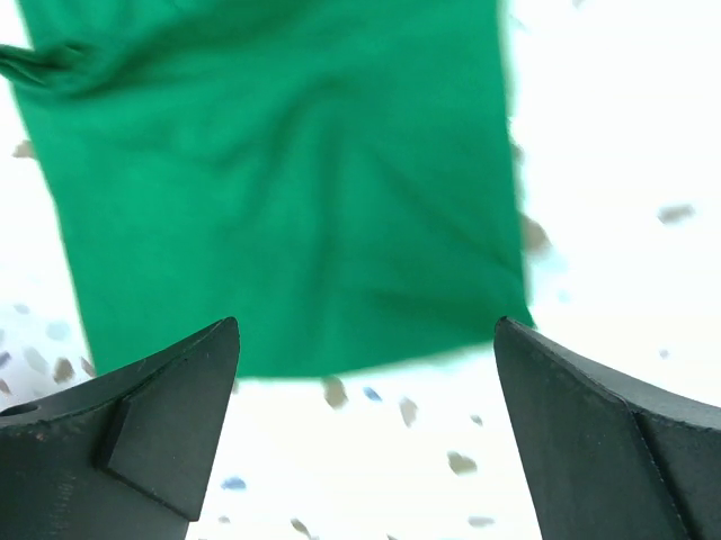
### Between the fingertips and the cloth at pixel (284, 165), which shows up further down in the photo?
the fingertips

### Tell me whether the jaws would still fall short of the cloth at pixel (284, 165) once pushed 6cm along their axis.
yes

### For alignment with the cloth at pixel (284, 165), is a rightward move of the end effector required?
no

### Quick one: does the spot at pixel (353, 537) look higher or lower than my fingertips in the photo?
lower

